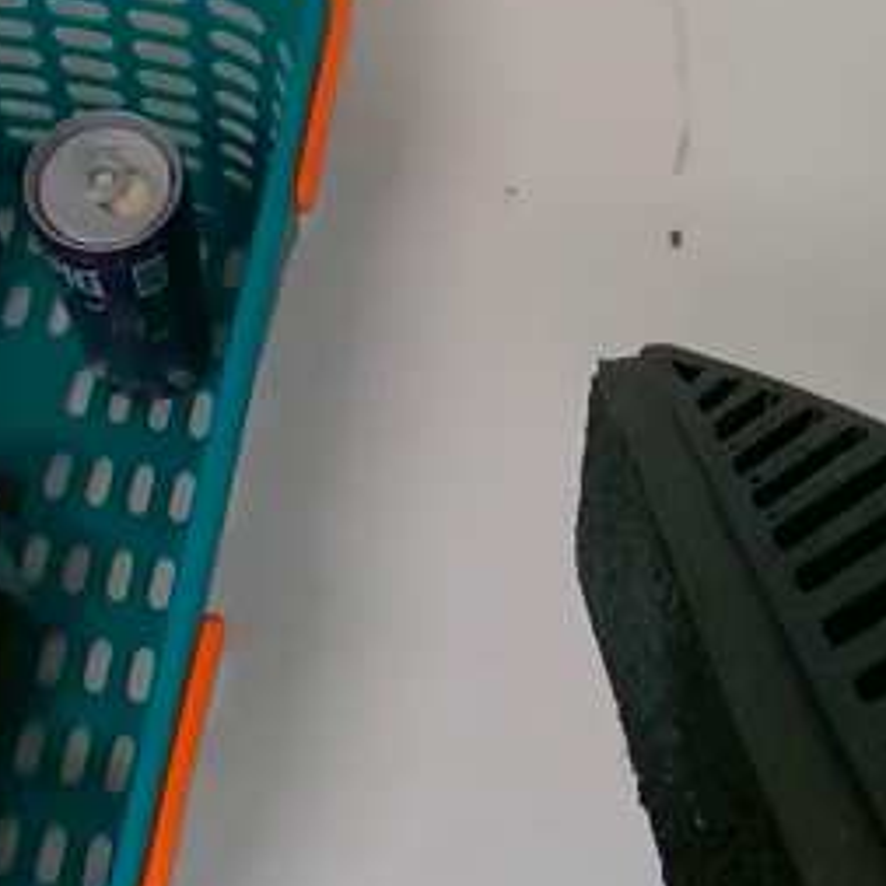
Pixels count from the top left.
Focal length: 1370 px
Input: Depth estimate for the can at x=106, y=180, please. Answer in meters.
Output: I'd say 0.468 meters.
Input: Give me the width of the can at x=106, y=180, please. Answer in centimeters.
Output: That'd be about 5.1 centimeters.
